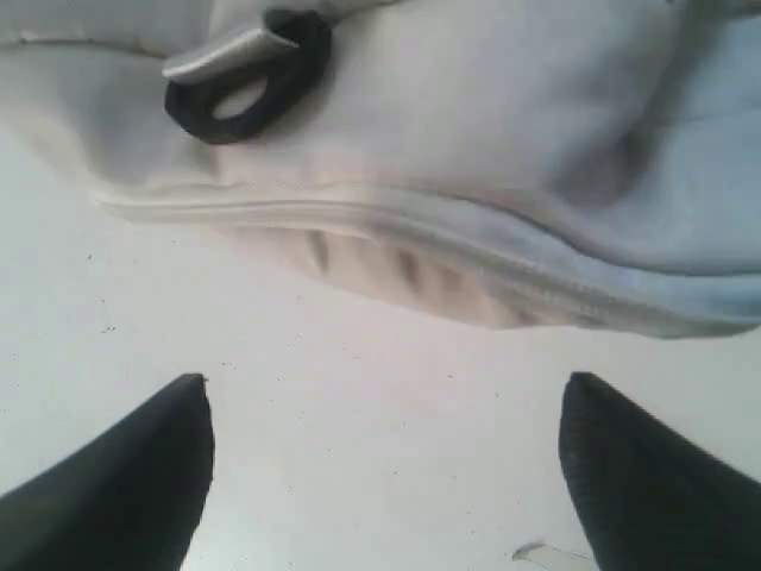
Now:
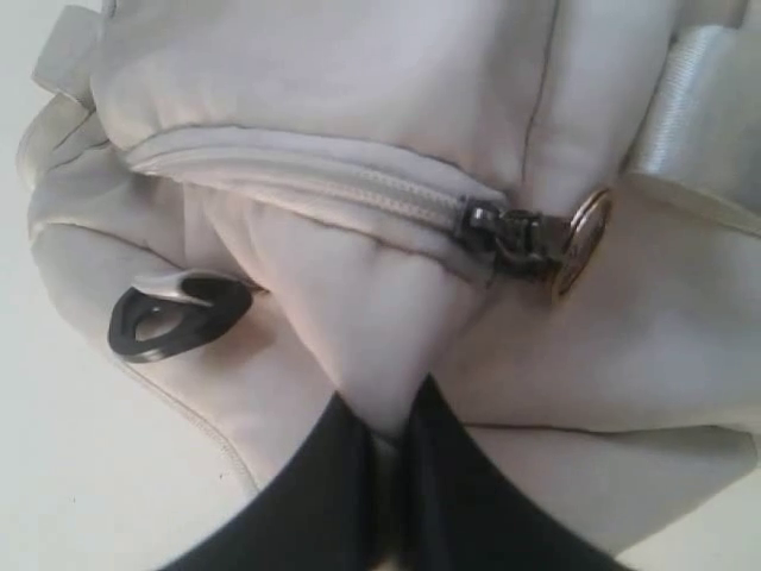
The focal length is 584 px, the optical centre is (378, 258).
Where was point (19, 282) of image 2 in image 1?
out of view
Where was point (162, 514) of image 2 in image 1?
[17, 287]
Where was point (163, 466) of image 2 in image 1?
[24, 235]
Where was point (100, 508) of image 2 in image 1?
out of view
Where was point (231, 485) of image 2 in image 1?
[99, 272]
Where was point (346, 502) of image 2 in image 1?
on the gripper
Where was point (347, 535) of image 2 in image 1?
on the gripper
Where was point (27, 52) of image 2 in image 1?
out of view
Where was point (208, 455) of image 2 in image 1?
[77, 233]
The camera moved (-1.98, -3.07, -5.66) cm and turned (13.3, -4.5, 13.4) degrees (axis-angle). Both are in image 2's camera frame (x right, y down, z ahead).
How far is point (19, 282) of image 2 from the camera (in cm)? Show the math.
Match in image 1: out of view, so can't triangulate
Depth ≈ 47.0 cm
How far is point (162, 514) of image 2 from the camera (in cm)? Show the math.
Match in image 1: (17, 287)
Lens distortion: small
Corrected for the turn = (17, 287) rotated by (-13.3, 4.5, -13.4) degrees = (92, 502)
Shift in x = 92 - 162 = -70 px
Pixels from centre = 92 - 378 = -286 px
Depth = (focal length · move right - pixels from centre · move ahead) / shift = (584 · (-1.98) - (-286) · (-5.66)) / (-70) = (-1156.32 - 1618.76) / (-70) = -2775.08 / (-70) = 39.6 cm
